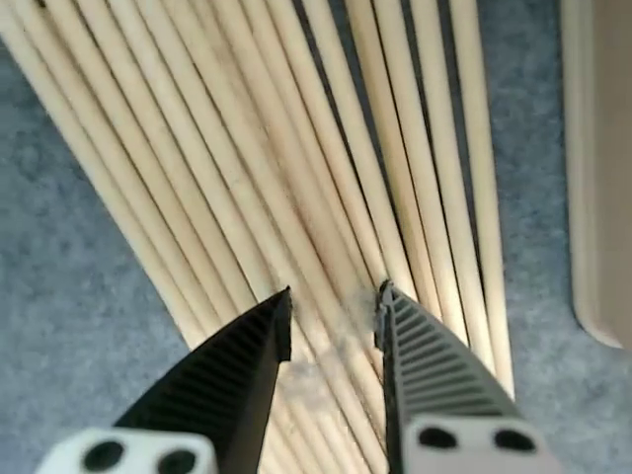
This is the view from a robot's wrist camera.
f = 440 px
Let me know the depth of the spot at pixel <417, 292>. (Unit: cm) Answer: 12.7
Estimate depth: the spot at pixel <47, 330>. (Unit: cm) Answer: 13.8
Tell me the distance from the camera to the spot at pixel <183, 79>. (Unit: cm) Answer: 11.0
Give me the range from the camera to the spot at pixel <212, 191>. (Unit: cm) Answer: 11.9
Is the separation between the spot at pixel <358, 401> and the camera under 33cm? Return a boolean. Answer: True
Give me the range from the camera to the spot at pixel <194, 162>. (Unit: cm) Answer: 11.7
